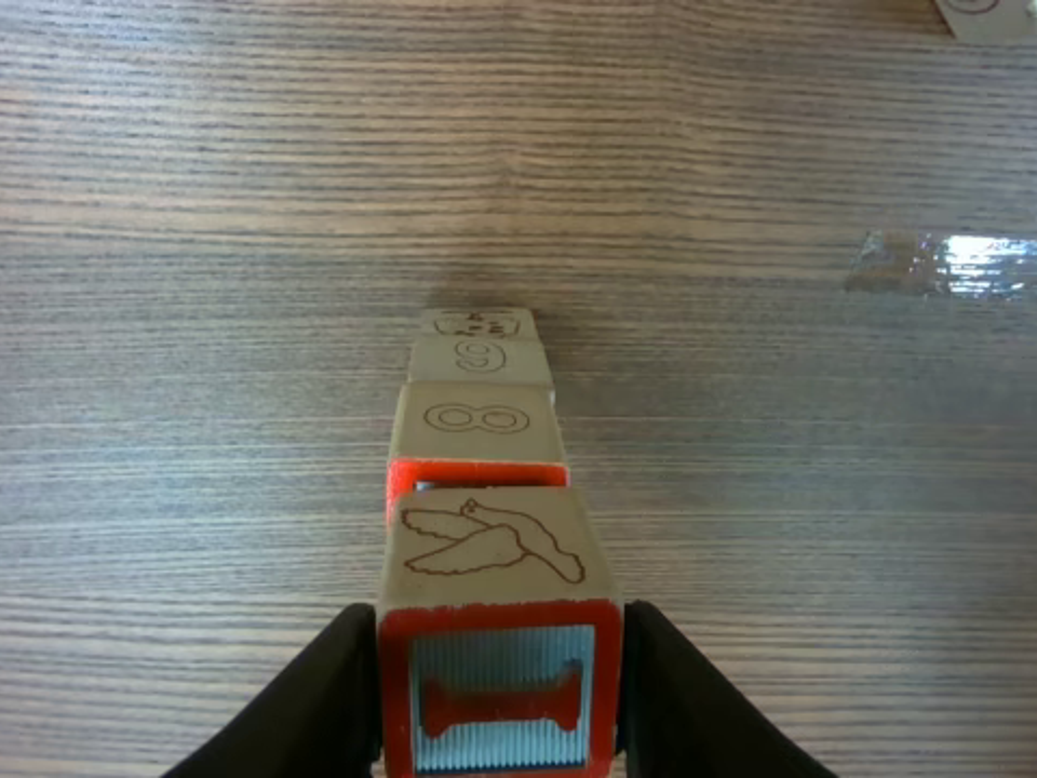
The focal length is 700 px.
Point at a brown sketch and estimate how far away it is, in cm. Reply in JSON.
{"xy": [495, 537], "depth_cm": 9.6}
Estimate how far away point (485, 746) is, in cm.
8.7
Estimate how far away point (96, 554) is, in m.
0.225
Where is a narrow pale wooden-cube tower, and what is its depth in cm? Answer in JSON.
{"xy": [500, 608], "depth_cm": 8.4}
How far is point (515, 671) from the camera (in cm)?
8.6
